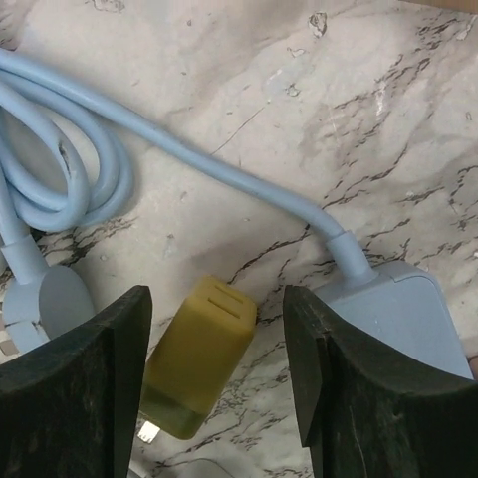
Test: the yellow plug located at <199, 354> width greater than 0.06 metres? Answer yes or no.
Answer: no
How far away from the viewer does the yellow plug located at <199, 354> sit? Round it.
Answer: 0.14 metres
